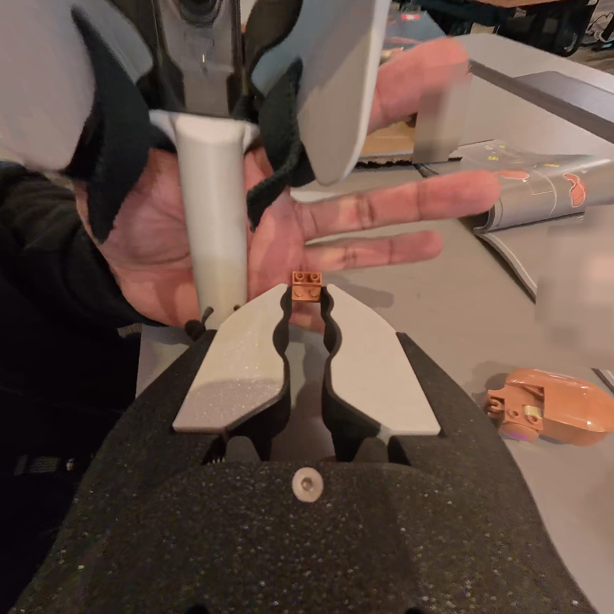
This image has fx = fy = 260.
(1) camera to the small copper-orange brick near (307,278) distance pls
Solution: Its depth is about 14.4cm.
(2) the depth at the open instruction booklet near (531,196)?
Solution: Approximately 22.2cm.
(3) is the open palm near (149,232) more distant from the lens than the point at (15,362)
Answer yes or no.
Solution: No
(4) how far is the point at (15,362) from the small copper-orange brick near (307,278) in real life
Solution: It comes to 16.5cm.
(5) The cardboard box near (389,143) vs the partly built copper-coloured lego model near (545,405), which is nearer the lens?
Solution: It's the partly built copper-coloured lego model.
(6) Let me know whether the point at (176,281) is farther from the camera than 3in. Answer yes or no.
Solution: Yes
